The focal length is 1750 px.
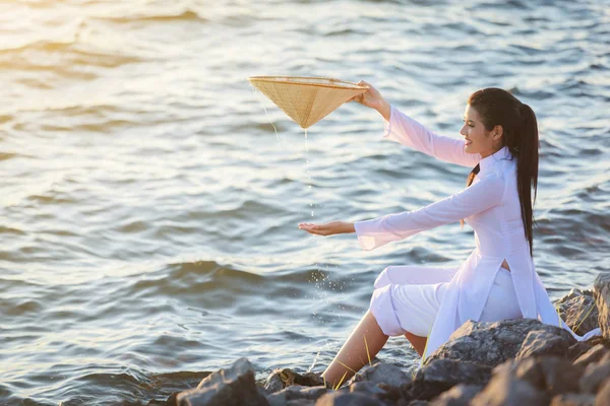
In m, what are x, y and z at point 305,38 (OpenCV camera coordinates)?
(0.01, -3.39, 35.92)

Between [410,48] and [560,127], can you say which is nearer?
[560,127]

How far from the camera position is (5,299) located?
663 inches

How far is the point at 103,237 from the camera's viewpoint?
2031cm

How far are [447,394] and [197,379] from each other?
667 centimetres

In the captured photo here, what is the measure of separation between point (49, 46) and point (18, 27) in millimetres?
2113

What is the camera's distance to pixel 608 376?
7046mm

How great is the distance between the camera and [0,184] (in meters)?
22.9

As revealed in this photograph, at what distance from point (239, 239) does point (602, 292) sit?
9457 mm

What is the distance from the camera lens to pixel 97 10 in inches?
1519

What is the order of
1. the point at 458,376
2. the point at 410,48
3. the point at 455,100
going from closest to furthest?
the point at 458,376 < the point at 455,100 < the point at 410,48

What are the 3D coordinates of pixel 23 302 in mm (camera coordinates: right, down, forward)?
(-2687, 957, 16736)

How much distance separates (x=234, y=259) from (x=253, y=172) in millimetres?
5013

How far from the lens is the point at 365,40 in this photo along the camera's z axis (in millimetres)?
36047

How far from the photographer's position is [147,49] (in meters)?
34.1

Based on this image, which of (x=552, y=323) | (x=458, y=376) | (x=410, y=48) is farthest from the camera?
(x=410, y=48)

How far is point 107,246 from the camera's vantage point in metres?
19.8

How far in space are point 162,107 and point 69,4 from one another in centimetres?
1156

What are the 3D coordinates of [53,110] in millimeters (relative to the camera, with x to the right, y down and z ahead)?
(-4067, -1504, 28307)

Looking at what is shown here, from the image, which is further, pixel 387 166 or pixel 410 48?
pixel 410 48

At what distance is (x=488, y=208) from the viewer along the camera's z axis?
1093 centimetres

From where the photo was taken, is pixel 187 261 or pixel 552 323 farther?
pixel 187 261

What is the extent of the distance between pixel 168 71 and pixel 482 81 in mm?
5782
